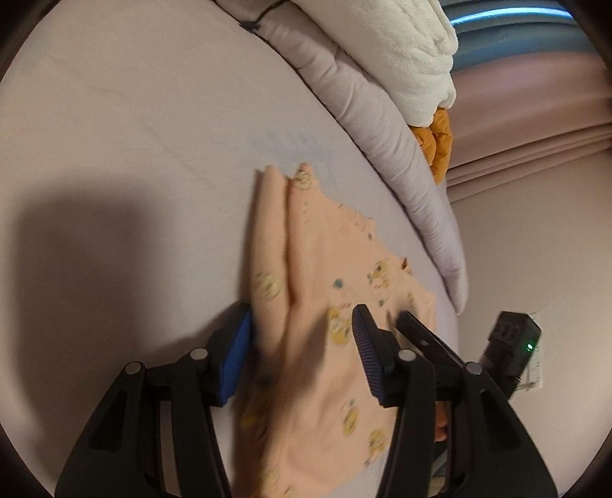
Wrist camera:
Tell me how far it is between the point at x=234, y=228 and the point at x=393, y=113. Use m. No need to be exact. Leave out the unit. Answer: 0.29
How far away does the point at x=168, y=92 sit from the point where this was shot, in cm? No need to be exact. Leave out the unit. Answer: 9
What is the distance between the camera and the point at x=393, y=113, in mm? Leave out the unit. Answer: 270
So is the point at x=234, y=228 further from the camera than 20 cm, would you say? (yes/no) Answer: No.
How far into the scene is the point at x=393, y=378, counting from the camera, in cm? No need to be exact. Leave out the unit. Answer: 7
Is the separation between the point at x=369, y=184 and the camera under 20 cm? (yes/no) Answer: No.
